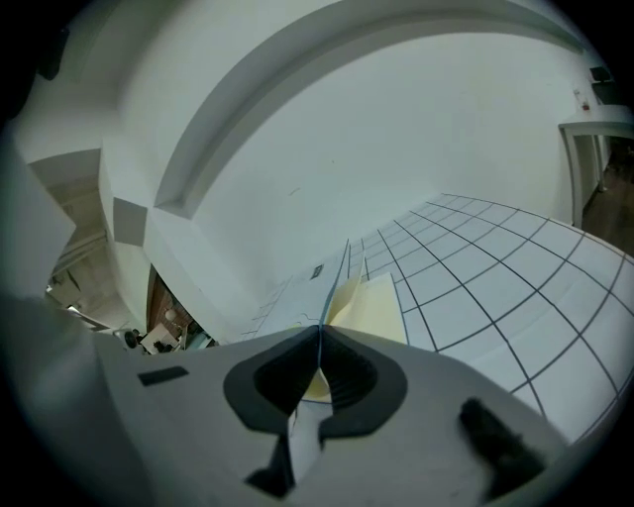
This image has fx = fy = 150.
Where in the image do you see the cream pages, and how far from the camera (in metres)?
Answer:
<376, 308>, 0.22 m
